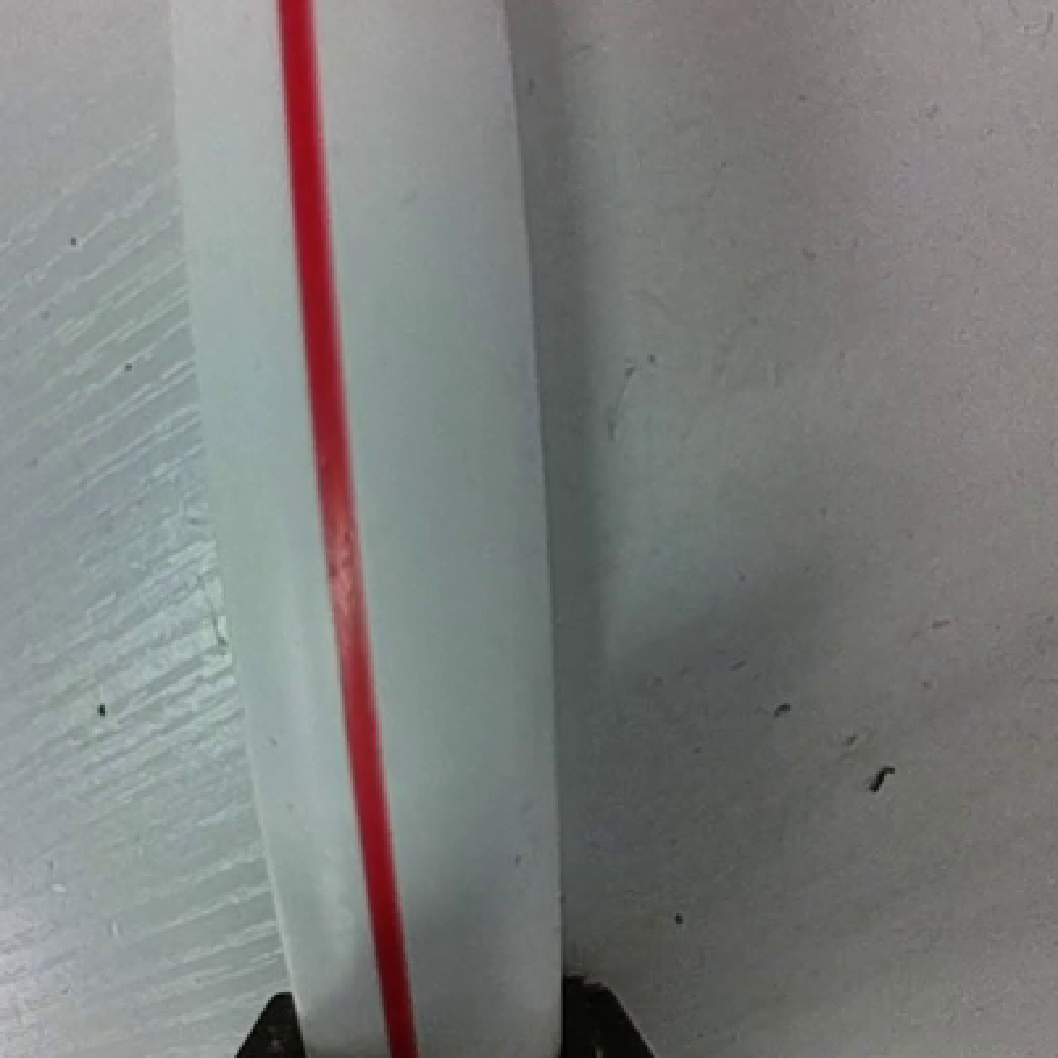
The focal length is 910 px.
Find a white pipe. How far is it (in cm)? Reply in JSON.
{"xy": [359, 277], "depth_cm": 6.5}
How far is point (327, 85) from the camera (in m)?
0.062
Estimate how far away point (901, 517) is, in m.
0.077
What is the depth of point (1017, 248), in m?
0.069
